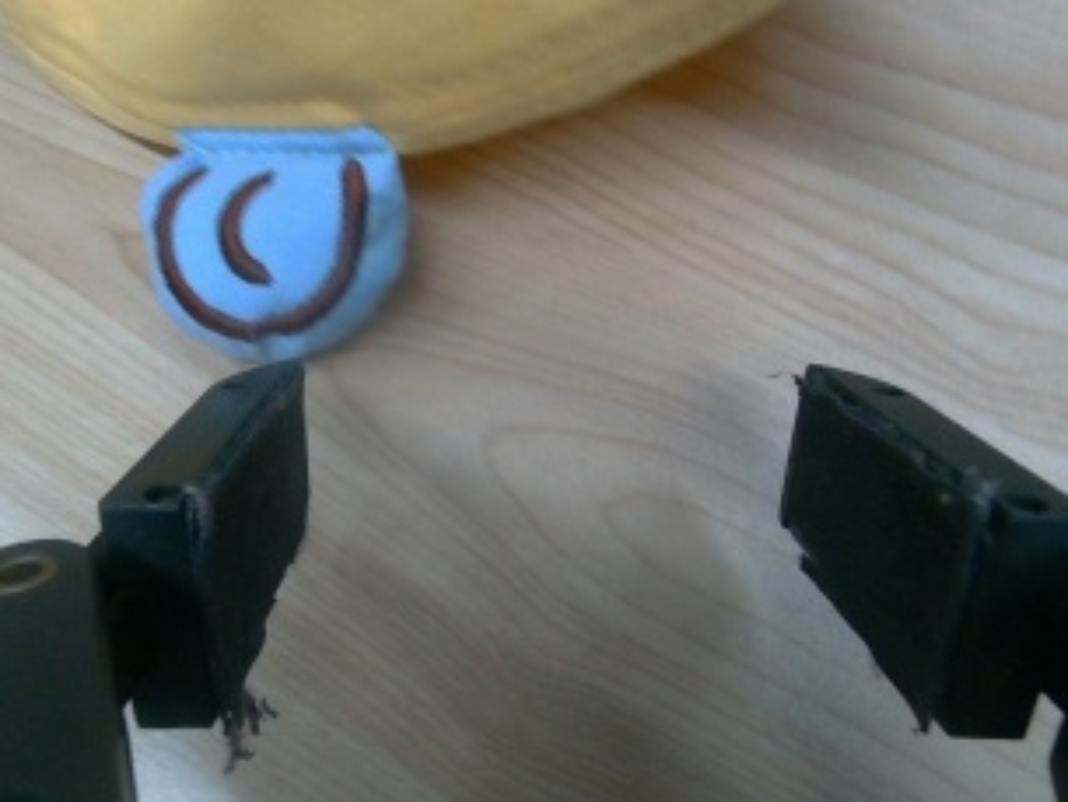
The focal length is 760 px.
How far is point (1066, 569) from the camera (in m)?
0.064
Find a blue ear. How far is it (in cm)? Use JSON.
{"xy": [274, 204], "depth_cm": 11.4}
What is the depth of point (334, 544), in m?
0.116
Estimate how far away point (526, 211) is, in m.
0.140
